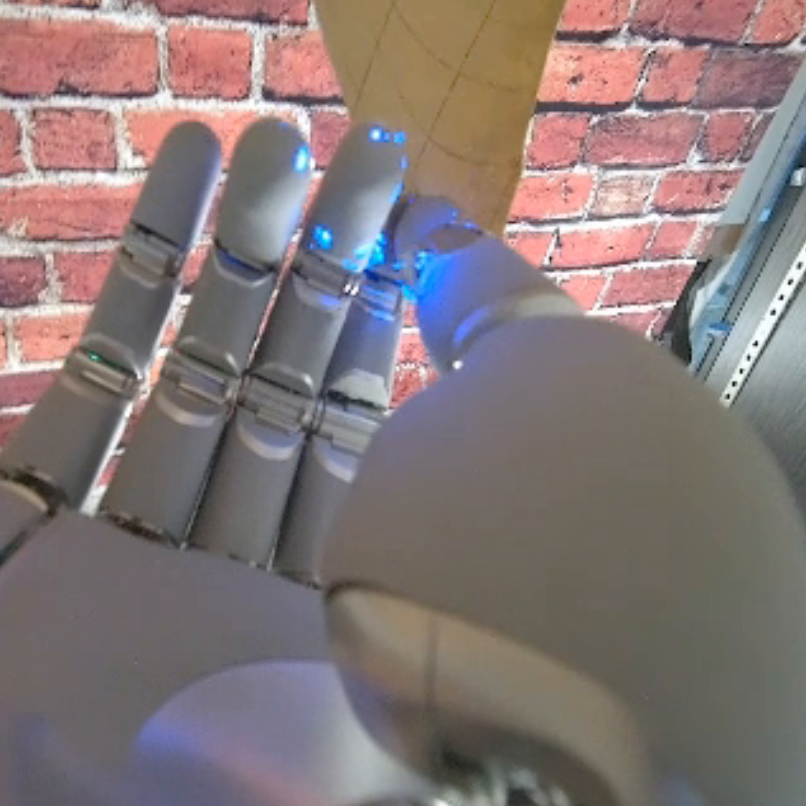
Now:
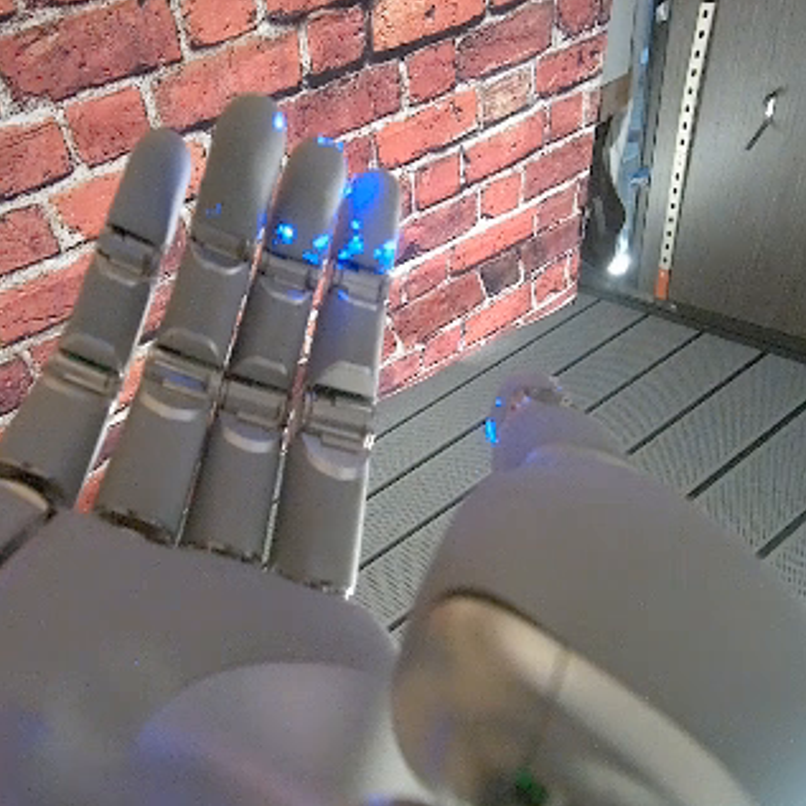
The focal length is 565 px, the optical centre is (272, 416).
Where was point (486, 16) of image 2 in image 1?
[631, 107]
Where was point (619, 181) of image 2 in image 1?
[695, 326]
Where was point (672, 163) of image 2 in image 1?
[755, 329]
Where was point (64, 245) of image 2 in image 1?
[123, 164]
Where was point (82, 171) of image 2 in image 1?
[165, 97]
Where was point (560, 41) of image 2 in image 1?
[695, 162]
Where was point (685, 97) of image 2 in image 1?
[791, 270]
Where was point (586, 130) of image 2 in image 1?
[686, 262]
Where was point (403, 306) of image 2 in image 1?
hidden
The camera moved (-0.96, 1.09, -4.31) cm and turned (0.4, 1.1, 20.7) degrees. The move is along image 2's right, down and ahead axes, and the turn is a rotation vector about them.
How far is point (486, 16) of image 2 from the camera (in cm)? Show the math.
Match in image 1: (631, 107)
Lens distortion: small, but non-square pixels can throw off triangulation
Depth: about 77.0 cm
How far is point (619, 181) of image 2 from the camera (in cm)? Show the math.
Match in image 1: (695, 326)
Lens distortion: small, but non-square pixels can throw off triangulation
Depth: about 202.4 cm
